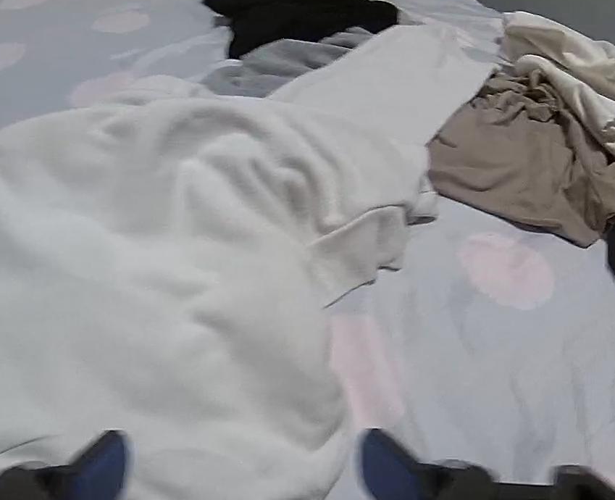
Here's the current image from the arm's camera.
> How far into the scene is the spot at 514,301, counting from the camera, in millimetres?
334 millimetres
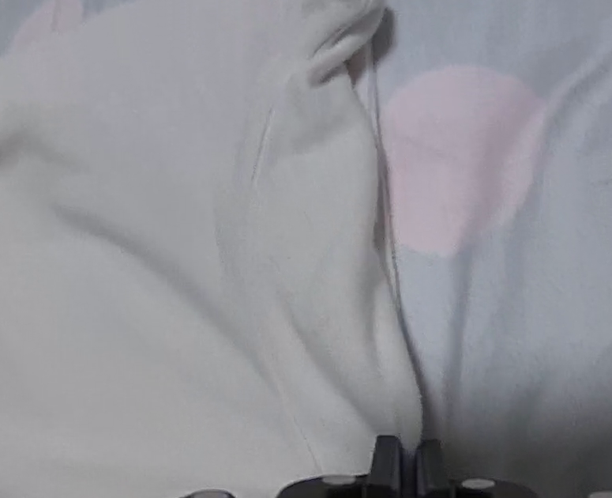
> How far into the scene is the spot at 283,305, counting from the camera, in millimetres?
171 millimetres
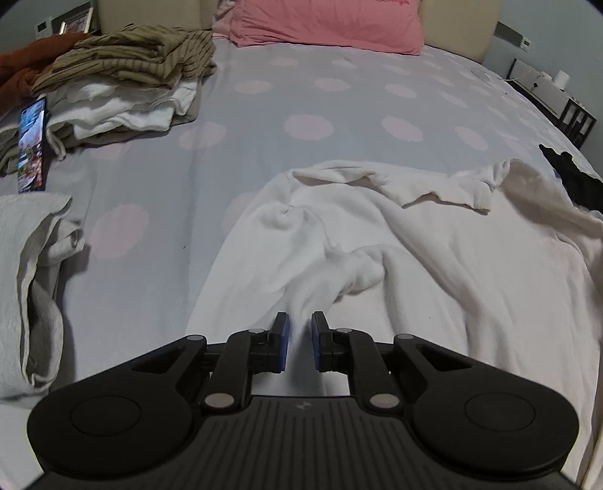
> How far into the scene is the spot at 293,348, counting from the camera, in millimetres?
180 millimetres
